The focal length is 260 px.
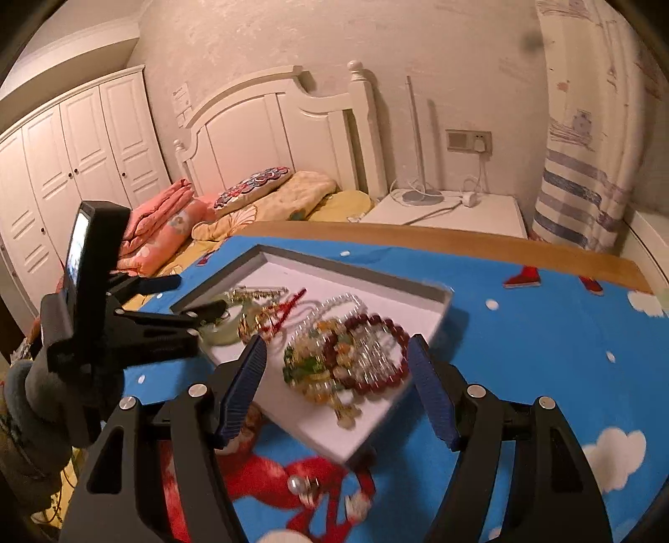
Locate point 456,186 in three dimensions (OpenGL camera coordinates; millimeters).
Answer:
(469, 348, -887)

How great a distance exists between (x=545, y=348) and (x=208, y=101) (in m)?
1.688

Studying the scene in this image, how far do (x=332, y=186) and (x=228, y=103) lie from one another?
78.7 cm

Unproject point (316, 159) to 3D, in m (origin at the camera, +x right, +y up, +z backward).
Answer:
(-0.090, 0.527, -1.083)

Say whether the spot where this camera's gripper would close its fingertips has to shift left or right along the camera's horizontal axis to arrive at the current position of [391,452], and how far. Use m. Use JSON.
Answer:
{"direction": "right", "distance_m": 0.037}

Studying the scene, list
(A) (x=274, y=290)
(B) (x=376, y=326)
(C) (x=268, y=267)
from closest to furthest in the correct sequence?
(B) (x=376, y=326)
(A) (x=274, y=290)
(C) (x=268, y=267)

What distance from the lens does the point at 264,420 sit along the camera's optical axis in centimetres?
18.0

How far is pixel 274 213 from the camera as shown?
879 mm

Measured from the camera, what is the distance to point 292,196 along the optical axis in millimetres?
948

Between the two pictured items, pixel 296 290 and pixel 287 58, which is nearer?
pixel 296 290

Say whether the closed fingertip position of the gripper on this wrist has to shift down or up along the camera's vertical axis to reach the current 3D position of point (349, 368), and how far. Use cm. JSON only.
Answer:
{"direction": "down", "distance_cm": 3.3}

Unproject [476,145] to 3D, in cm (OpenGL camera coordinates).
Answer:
(51.0, 47.3, -75.3)

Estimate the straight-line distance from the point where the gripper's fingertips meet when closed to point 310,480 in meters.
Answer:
0.102

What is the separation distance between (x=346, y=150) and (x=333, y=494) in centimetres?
108.6

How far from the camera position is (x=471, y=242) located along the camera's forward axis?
0.324 m

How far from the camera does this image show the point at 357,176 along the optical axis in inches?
41.47

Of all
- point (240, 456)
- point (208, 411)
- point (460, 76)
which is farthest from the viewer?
point (460, 76)

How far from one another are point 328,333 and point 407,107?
3.070ft

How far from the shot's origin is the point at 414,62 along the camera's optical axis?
0.664 meters

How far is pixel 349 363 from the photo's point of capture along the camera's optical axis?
0.606 feet

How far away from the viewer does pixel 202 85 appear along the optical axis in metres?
1.136

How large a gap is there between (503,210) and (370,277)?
69.8cm

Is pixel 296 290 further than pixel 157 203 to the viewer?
No

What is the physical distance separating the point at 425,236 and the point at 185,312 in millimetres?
321

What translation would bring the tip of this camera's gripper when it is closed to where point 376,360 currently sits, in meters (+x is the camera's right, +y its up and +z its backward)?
(0.031, -0.030, -0.065)

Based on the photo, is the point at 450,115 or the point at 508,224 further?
the point at 450,115

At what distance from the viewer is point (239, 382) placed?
8.3 centimetres
